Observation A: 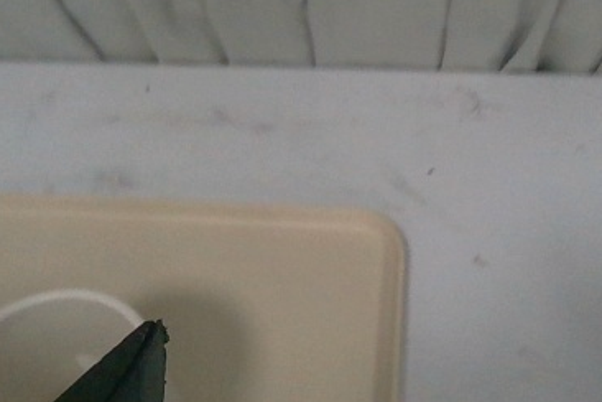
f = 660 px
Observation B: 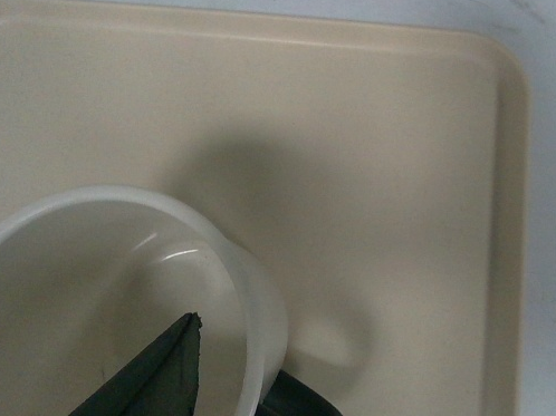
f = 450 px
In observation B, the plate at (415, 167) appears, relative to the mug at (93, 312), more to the right.
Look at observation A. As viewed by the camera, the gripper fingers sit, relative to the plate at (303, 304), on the right.
